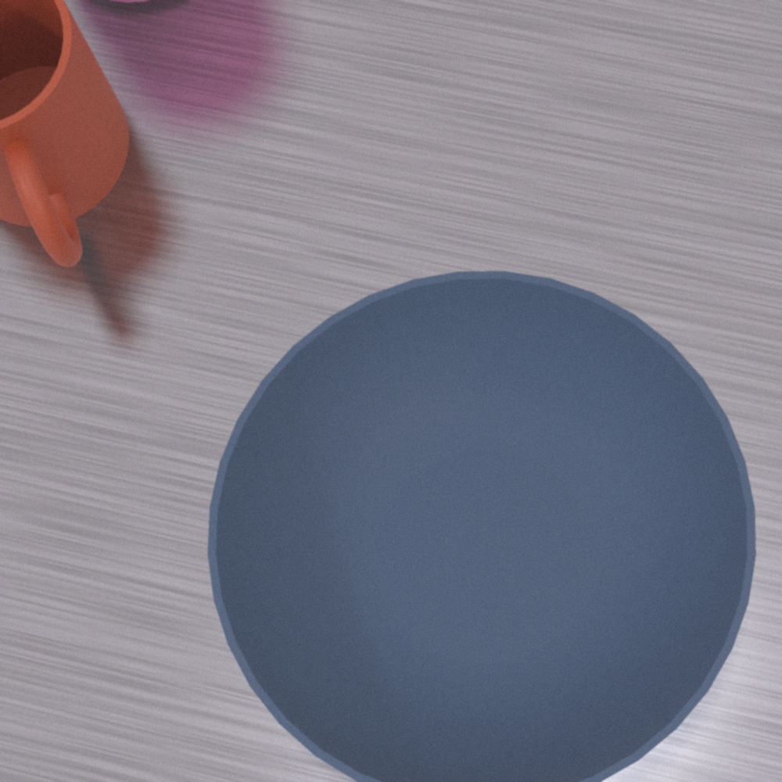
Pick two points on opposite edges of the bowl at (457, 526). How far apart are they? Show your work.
Actual span ≈ 19.2 cm
Opposite edges: (209, 526), (755, 526)
Span in pixels = 755 - 209 = 546 px
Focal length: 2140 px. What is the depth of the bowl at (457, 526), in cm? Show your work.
Distance from the camera = focal length · actual span / span in pixels = 2140 · 19.2 / 546 = 75.3 cm
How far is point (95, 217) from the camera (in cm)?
84.6
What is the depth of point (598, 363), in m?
0.784
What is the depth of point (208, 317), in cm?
83.1
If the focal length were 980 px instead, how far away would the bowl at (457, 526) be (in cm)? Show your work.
Distance from the camera = focal length · actual span / span in pixels = 980 · 19.2 / 546 = 34.5 cm
